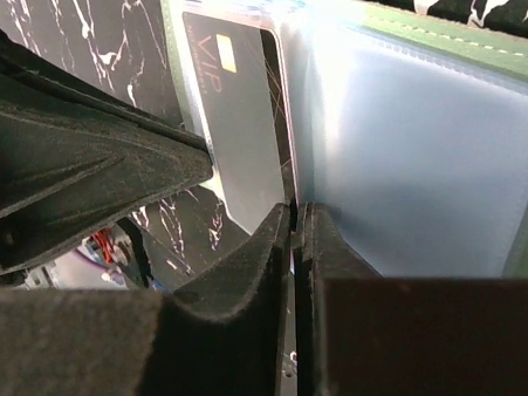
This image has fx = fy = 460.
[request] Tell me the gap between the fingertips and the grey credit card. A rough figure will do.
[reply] 53 mm in a straight line.
